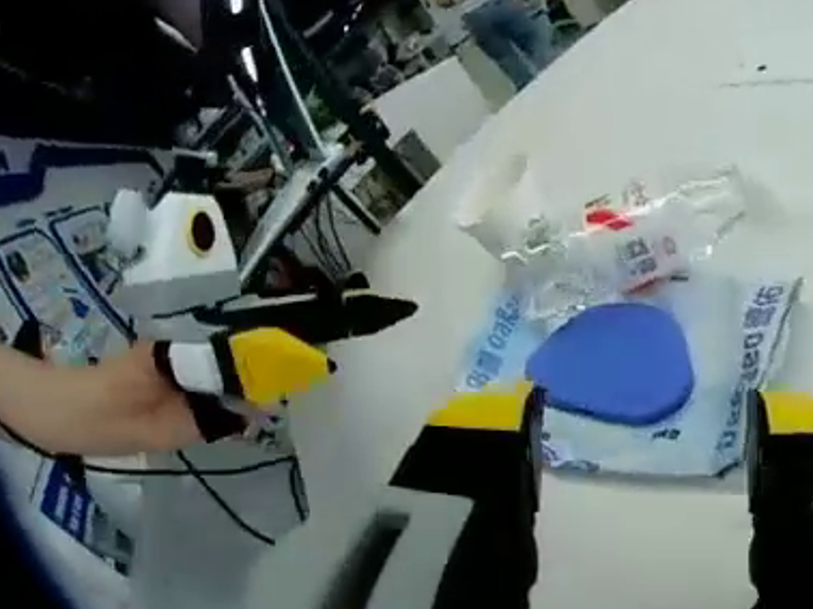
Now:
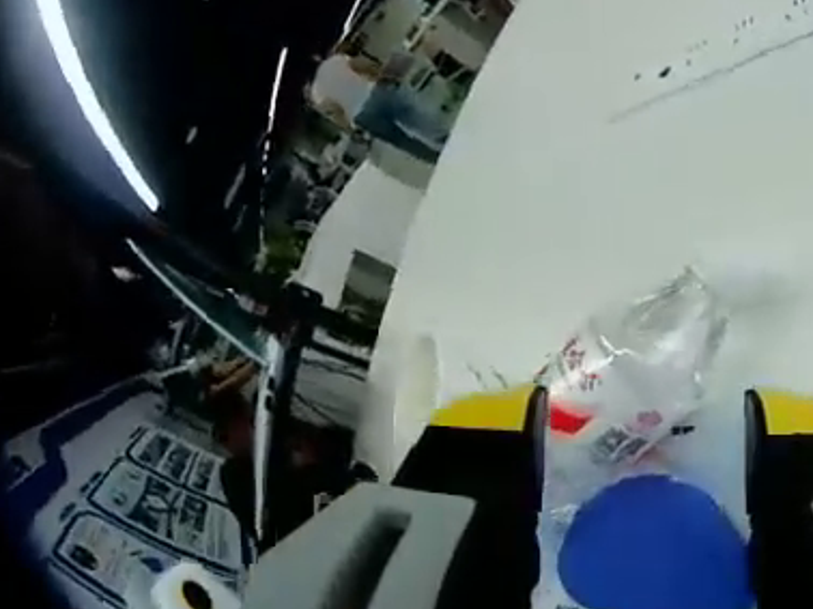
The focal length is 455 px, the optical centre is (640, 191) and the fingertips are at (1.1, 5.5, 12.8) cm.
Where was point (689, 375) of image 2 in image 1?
[705, 240]
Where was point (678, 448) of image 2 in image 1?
[670, 290]
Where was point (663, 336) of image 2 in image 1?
[701, 197]
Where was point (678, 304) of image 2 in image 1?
[718, 184]
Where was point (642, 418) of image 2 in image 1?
[664, 242]
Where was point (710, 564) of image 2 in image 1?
[661, 377]
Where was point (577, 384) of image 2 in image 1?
[632, 201]
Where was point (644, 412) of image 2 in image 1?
[668, 237]
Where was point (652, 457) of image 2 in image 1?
[647, 291]
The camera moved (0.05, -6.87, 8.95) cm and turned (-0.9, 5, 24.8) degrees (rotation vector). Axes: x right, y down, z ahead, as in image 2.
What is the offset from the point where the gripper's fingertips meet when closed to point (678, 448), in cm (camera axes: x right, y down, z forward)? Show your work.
In image 1: (670, 290)
Lens distortion: too large to triangulate
Depth by eye ≈ 18.0 cm
Right of the camera ≈ 1.7 cm
Down from the camera ≈ 11.5 cm
From the fingertips = (right, down, depth) - fingertips = (1.7, 11.5, 18.0) - (1.1, 5.5, 12.8) = (0.6, 6.0, 5.2) cm
Between the fingers? no
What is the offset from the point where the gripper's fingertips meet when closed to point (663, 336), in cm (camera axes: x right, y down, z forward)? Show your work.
In image 1: (701, 197)
Lens distortion: small
With the camera's turn undone = (701, 197) rotated by (0.9, -5, -24.8) degrees = (658, 173)
Shift in y = 173 - 336 = -163 px
Pixels from centre = 173 - 191 = -18 px
Depth = (focal length × move down - pixels from centre × move ahead) / shift = (455 × (-6.87) - (-18) × 8.95) / (-163) = (-3125.85 - (-161.1)) / (-163) = -2964.75 / (-163) = 18.2 cm
Right of the camera ≈ 1.0 cm
Down from the camera ≈ 6.0 cm
From the fingertips = (right, down, depth) - fingertips = (1.0, 6.0, 18.2) - (1.1, 5.5, 12.8) = (-0.1, 0.5, 5.4) cm
Between the fingers? no
